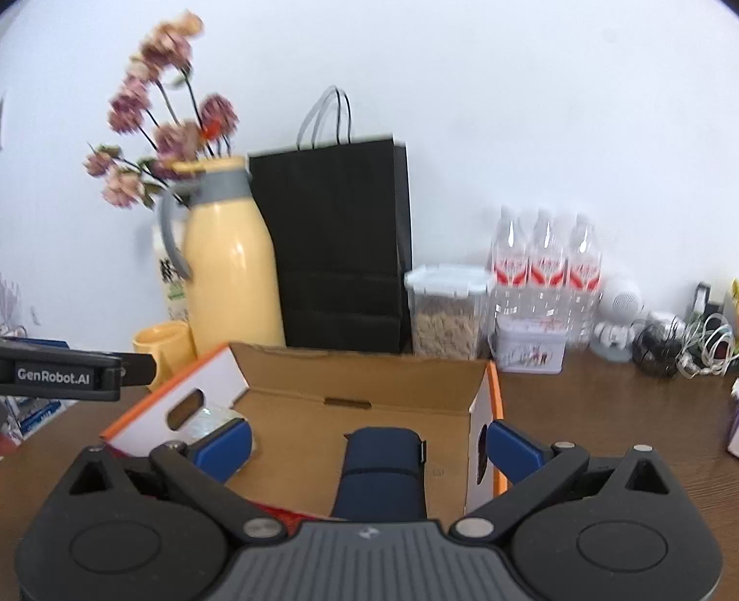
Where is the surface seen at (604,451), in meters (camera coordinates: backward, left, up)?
(-0.298, -0.250, -0.153)

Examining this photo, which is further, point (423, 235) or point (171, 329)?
point (423, 235)

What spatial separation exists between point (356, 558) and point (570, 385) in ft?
1.592

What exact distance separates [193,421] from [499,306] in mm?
460

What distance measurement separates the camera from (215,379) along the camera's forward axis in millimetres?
402

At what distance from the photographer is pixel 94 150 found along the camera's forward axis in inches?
29.87

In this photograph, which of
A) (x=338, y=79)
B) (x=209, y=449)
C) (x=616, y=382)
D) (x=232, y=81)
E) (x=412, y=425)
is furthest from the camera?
(x=232, y=81)

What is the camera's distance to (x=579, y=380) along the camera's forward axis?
0.443m

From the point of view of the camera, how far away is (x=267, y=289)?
0.483 metres

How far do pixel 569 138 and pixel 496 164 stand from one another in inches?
5.50

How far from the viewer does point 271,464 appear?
32.0 centimetres

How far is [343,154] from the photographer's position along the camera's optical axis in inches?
19.50

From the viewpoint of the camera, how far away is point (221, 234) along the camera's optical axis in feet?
1.421

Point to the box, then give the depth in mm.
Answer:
(370, 375), 403 mm

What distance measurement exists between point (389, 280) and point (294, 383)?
198 mm

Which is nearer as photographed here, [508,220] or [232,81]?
[508,220]

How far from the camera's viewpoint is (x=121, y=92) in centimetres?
38.2

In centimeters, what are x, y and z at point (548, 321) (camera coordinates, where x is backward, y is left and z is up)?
(-49.3, -26.7, -2.7)
